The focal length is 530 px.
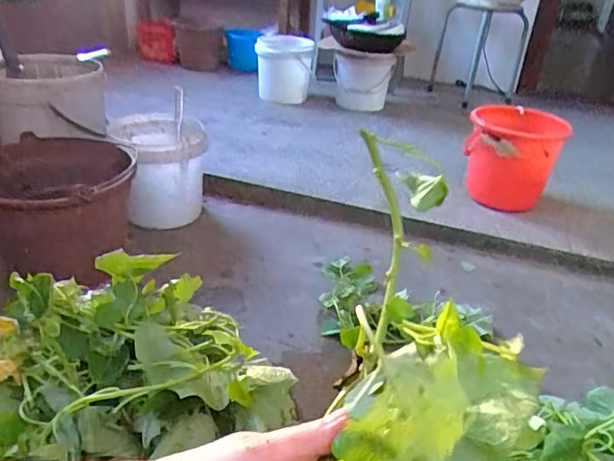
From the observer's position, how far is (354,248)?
1.436m

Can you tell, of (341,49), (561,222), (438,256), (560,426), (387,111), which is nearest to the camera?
(560,426)

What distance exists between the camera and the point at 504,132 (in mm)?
1561

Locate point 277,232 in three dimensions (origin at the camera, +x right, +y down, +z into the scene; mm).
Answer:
(-80, 5, 1460)

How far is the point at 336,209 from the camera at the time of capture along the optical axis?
62.91 inches

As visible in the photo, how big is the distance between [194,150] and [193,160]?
2.8 centimetres

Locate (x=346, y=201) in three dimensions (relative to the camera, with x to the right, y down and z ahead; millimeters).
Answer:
(121, -89, 1632)

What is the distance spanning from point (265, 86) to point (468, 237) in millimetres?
1391

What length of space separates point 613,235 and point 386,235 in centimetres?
67.7

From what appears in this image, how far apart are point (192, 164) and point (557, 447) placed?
3.291ft

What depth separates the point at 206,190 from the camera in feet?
5.286

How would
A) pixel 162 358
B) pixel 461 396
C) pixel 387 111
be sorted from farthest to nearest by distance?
pixel 387 111 > pixel 162 358 > pixel 461 396

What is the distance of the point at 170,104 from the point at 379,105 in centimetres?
118.5

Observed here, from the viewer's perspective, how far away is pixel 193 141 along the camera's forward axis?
1.373 m

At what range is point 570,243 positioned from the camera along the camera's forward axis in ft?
4.778

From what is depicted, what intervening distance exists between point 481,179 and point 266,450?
1.434 metres

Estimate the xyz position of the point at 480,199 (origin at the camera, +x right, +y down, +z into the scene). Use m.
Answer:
(0.513, -0.090, 1.581)

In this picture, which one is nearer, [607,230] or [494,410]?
[494,410]

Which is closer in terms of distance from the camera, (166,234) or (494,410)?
(494,410)

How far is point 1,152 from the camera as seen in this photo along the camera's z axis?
1.209m

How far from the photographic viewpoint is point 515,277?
137.0 cm

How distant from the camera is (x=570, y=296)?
1.314 m

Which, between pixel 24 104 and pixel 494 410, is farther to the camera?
pixel 24 104
